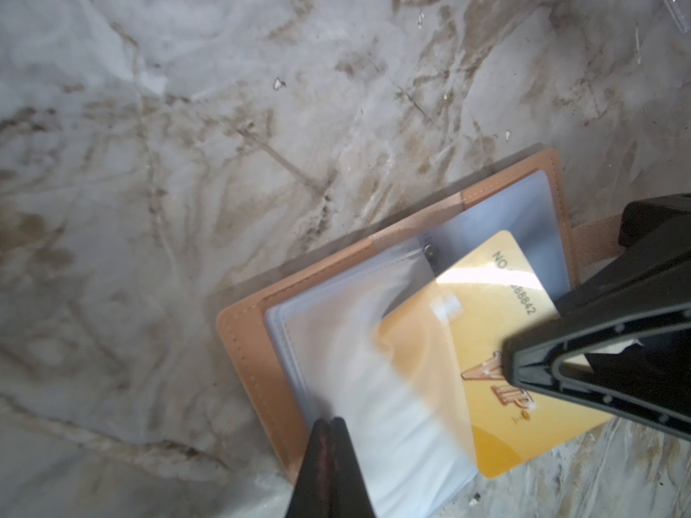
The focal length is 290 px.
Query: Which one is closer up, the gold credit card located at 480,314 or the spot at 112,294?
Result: The spot at 112,294
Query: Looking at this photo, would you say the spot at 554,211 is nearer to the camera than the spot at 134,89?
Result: No
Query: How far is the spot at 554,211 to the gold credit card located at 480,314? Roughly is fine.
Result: About 3 in
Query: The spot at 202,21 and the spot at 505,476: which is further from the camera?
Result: The spot at 505,476
